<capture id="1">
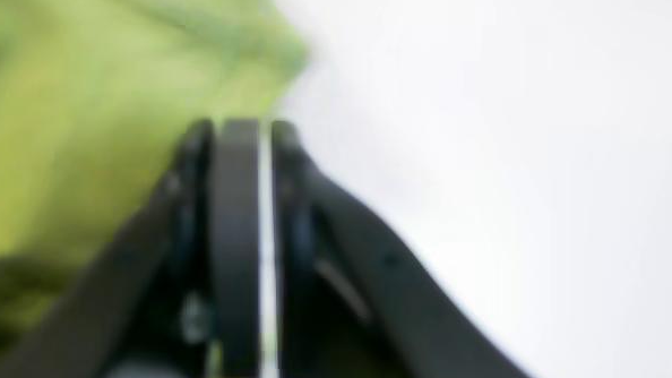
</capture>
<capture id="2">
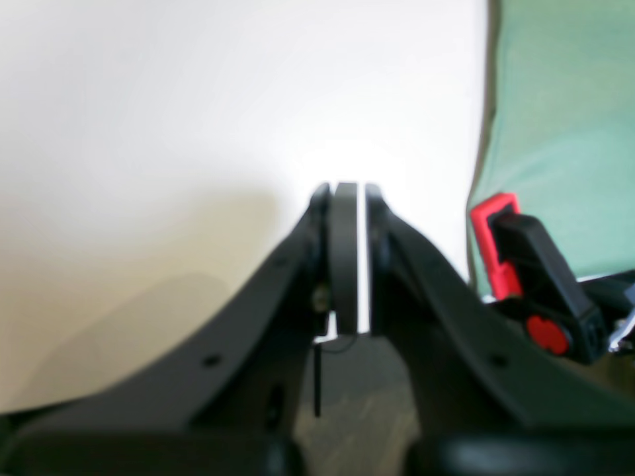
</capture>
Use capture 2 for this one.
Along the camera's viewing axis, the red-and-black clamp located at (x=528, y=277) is 19.6 cm out.
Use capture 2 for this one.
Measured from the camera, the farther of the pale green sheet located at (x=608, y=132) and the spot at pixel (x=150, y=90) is the pale green sheet located at (x=608, y=132).
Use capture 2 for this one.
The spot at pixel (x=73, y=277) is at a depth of 15.7 cm.
